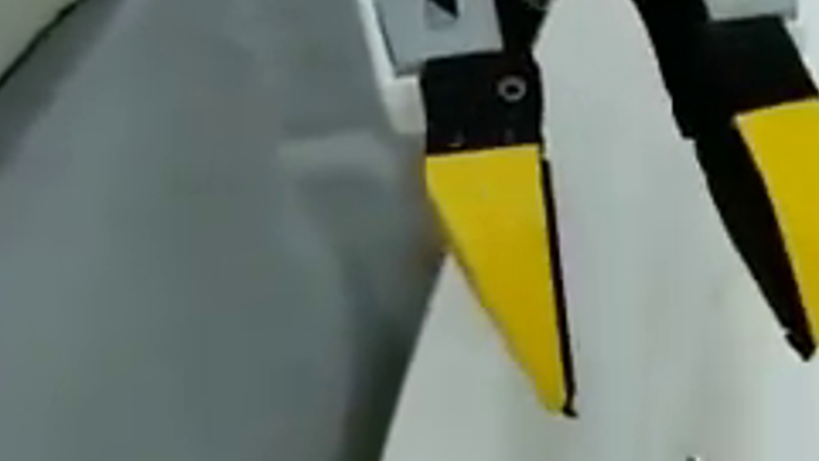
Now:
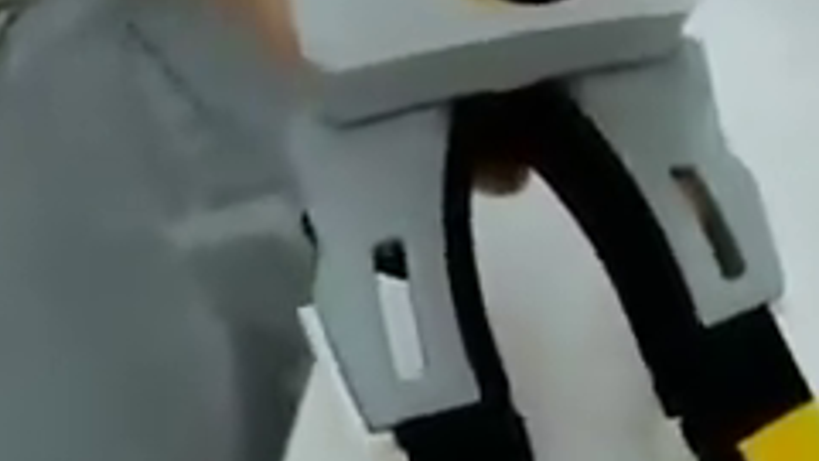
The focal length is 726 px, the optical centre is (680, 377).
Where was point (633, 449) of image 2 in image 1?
[740, 347]
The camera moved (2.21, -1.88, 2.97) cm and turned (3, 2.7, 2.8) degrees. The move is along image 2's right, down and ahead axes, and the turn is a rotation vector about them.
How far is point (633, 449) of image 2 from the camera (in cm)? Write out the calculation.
Match in image 1: (740, 347)
Lens distortion: small
Corrected for the turn = (740, 347) rotated by (-3, -2.7, -2.8) degrees = (705, 383)
Disparity in x = 705 - 633 = 72 px
Pixels from centre = 705 - 680 = 25 px
Depth = (focal length * move right - pixels from centre * move ahead) / disparity = (726 * 2.21 - 25 * 2.97) / 72 = (1604.46 - 74.25) / 72 = 1530.21 / 72 = 21.3 cm
